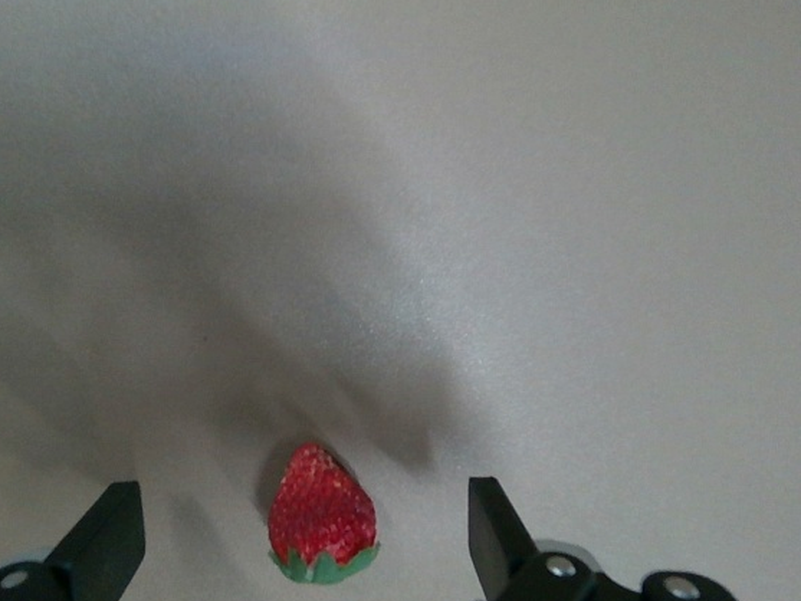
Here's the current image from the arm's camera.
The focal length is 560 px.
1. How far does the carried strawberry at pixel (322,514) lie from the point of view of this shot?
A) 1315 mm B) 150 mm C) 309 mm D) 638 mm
B
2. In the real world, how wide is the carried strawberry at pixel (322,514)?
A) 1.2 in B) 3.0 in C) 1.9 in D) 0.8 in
A
